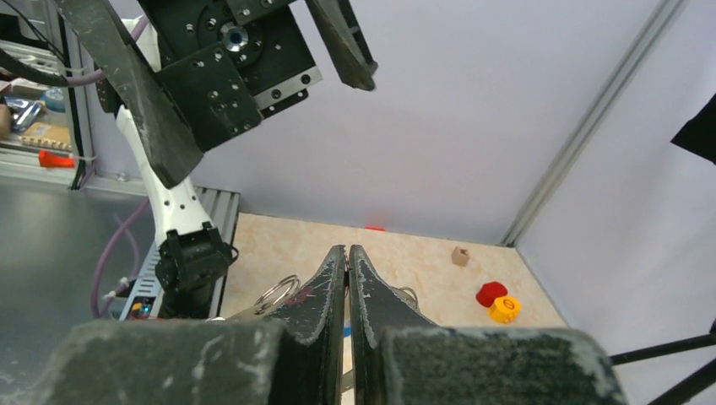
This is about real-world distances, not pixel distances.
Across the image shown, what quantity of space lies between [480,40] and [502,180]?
352mm

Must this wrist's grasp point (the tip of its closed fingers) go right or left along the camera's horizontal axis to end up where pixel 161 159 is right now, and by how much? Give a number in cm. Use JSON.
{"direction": "left", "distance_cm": 7.3}

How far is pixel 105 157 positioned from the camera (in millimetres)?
714

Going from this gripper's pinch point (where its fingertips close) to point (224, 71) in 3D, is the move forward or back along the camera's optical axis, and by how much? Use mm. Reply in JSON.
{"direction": "forward", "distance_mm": 54}

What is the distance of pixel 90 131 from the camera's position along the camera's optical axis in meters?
0.676

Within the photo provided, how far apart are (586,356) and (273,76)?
214 mm

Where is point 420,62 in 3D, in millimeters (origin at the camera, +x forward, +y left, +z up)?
(694, -118, 271)

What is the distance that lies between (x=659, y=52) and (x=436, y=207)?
21.17 inches

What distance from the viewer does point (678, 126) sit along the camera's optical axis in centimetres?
65.3

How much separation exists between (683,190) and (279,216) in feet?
2.614

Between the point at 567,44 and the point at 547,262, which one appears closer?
the point at 567,44

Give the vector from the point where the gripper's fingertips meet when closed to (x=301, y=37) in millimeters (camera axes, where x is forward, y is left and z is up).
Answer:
(61, 29, 117)

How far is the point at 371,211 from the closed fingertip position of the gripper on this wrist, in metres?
0.747

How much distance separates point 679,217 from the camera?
2.078 ft

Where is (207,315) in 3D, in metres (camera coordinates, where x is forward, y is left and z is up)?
(0.555, 0.231, -0.168)

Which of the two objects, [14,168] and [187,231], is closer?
[187,231]

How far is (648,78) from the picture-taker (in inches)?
28.08

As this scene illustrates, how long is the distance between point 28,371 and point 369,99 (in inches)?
25.68

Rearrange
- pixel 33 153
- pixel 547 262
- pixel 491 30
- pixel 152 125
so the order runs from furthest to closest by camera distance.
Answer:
1. pixel 547 262
2. pixel 33 153
3. pixel 491 30
4. pixel 152 125

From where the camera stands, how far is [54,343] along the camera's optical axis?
461 mm

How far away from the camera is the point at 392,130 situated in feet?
2.536

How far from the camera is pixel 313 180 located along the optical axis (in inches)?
32.41

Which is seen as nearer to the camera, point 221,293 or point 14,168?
point 221,293

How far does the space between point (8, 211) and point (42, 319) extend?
24.7cm

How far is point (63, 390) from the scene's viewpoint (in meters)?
0.030

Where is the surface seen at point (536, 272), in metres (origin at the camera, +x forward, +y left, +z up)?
(0.914, -0.449, -0.169)

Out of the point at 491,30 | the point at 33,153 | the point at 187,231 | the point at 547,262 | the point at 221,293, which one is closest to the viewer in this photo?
the point at 187,231
